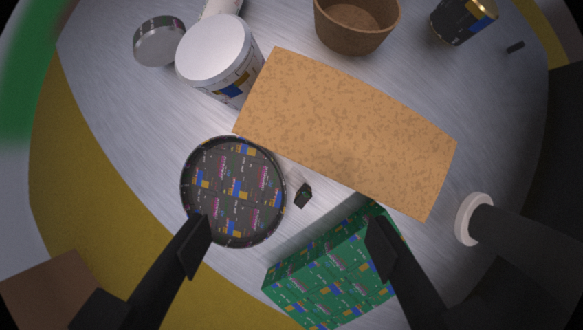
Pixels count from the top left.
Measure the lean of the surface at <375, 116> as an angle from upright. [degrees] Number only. 90
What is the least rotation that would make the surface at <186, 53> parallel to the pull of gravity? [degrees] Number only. 90
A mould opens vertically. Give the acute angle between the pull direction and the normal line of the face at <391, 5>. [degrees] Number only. 87
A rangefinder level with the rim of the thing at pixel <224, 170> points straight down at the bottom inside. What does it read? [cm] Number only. 1.8
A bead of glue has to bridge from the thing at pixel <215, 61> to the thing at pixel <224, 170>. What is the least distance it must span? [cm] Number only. 3.3
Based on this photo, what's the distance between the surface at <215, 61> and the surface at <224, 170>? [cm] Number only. 14.6
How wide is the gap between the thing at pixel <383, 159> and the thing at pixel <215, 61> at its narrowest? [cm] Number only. 1.5
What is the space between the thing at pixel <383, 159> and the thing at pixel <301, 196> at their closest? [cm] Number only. 2.4
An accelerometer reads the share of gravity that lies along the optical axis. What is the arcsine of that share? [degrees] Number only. 84
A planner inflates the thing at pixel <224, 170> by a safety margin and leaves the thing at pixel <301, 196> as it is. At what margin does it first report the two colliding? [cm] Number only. 1.0
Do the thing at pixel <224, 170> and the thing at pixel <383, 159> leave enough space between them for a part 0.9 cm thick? Nope.
